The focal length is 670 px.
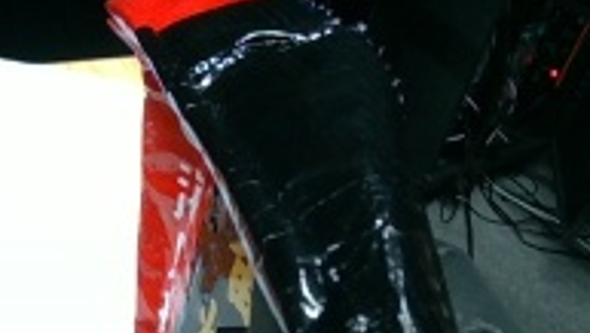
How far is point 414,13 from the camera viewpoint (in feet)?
5.273

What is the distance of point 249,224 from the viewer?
3.22 inches

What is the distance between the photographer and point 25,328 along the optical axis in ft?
1.256

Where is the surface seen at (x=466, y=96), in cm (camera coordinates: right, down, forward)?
(42.7, -17.1, 168.3)

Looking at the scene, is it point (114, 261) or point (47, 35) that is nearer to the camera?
point (114, 261)

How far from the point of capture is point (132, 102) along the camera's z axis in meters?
0.618

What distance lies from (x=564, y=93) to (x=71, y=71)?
5.551 ft

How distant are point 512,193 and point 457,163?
0.874ft

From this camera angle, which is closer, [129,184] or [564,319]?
[129,184]

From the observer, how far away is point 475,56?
1.564 meters

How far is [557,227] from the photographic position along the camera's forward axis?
1.867m

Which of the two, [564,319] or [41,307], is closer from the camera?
[41,307]

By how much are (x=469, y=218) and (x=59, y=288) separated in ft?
5.003

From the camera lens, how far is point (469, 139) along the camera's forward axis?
181.5 centimetres

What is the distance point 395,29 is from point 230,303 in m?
1.539

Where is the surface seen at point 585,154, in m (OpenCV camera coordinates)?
(0.772, -0.030, 1.773)

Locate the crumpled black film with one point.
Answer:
(340, 258)

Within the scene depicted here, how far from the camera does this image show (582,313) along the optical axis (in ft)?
5.294
